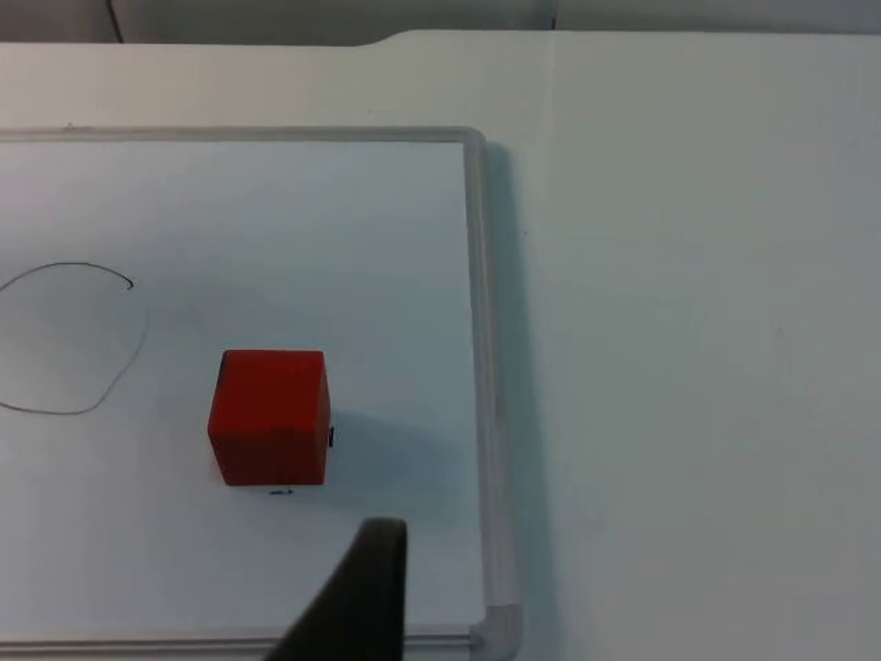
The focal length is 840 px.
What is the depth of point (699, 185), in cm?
59.3
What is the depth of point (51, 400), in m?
0.462
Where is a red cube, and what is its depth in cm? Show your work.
Location: (269, 416)
Endpoints: (269, 350), (269, 485)
Span in the image = 485 - 350 = 135 px
True span ≈ 6.8 cm
Depth = focal length · true span / span in the image = 840 · 6.8 / 135 = 42.3 cm
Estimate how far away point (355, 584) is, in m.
0.093
